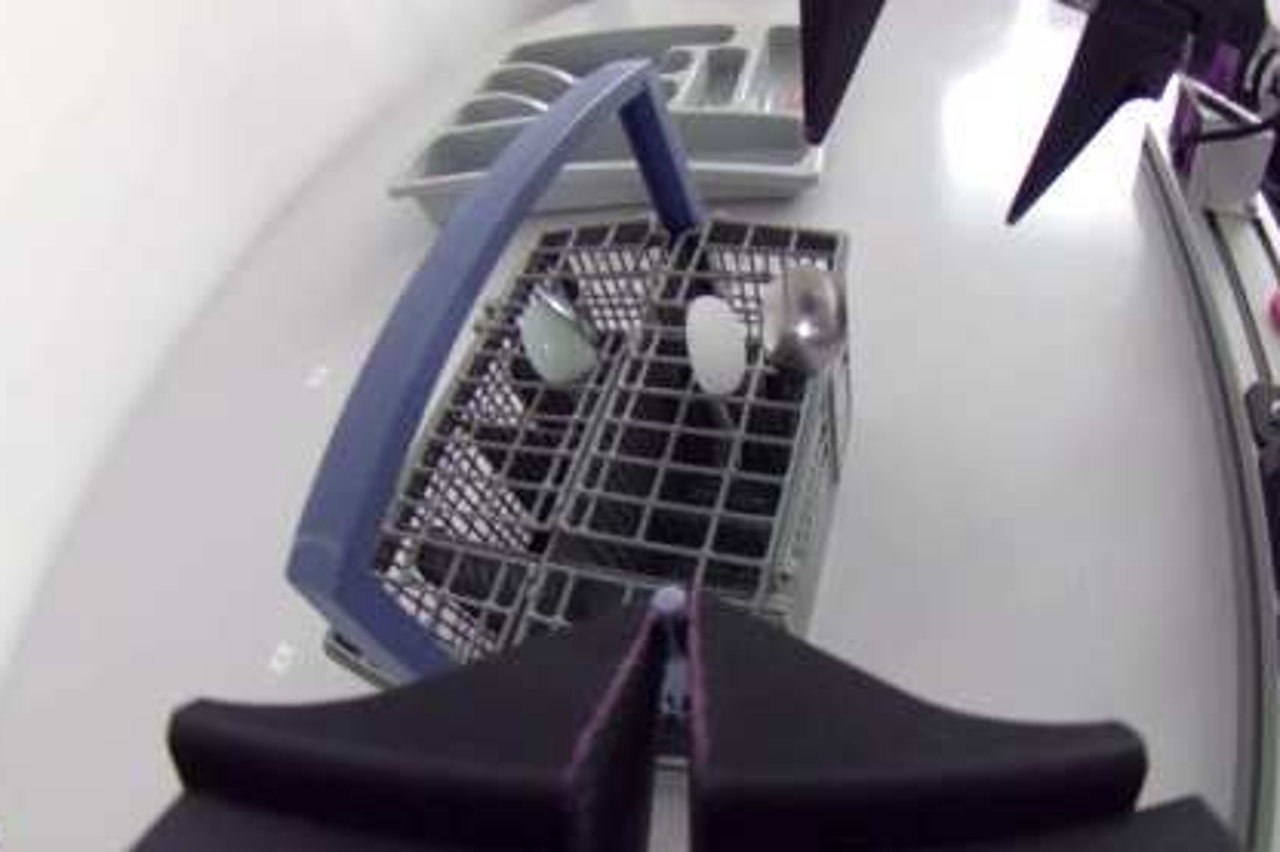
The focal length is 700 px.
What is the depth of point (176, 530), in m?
0.432
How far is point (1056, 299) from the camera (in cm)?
38.7
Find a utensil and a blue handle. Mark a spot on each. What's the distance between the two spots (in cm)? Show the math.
Utensil: pixel (804, 312), depth ≈ 21.3 cm
Blue handle: pixel (383, 416), depth ≈ 13.8 cm
Gap across the image ≈ 10.6 cm
Depth gap = 21.3 − 13.8 = 7.5 cm
Distance = √(gap across the image² + depth gap²) = √(10.6² + 7.5²) = 13.0 cm
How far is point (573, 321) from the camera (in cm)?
25.0
